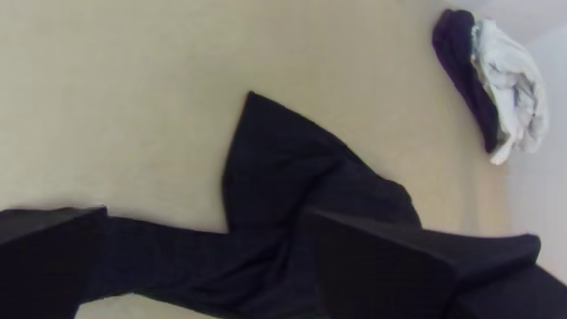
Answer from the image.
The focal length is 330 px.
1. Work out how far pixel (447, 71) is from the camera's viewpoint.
~0.576 m.
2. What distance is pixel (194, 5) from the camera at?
~0.343 m.
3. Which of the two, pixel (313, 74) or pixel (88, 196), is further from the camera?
Pixel (313, 74).
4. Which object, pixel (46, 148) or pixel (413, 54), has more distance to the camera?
Pixel (413, 54).
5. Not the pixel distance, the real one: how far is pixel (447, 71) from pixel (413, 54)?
~0.106 m.
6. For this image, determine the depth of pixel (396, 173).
~0.451 m.
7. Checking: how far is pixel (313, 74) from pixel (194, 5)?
~0.171 m.
